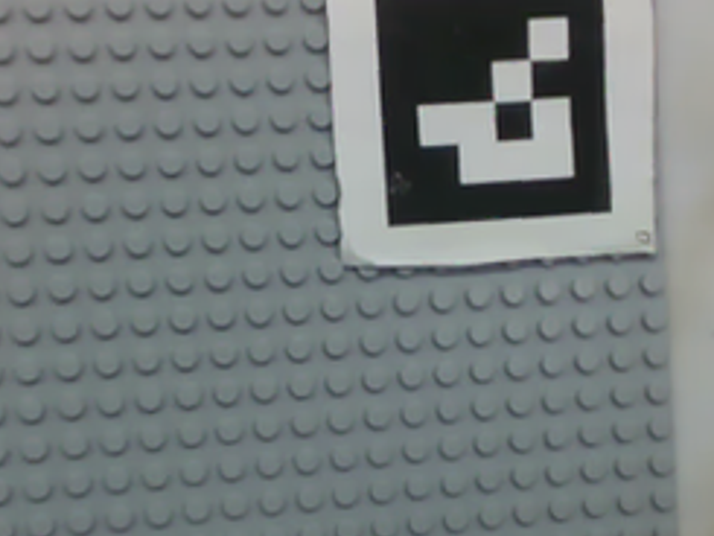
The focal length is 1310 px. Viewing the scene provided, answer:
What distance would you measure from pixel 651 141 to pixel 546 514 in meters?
0.085

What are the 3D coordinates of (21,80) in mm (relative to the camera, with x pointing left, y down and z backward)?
(67, -38, -264)

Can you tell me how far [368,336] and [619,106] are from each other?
74 mm

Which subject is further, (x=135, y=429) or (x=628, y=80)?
(x=628, y=80)

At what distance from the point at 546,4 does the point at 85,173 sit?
0.342 ft

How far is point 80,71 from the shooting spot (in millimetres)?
267

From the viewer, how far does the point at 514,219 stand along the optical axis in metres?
0.286

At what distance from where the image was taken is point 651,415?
0.295m

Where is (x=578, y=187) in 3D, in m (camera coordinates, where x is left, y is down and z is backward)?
(-0.048, -0.017, -0.289)

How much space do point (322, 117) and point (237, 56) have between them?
0.022 m

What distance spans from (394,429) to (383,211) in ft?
0.154

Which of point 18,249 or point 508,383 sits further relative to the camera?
point 508,383

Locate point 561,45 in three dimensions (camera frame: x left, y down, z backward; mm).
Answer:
(-44, -48, -288)

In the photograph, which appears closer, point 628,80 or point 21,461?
point 21,461

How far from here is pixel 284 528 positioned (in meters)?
0.274

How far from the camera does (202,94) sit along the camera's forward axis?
27.1cm

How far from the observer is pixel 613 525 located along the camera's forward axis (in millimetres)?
293

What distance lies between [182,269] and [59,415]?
0.039m

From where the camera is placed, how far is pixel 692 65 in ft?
0.980

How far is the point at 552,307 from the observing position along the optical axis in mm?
290

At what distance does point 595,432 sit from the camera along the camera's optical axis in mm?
291
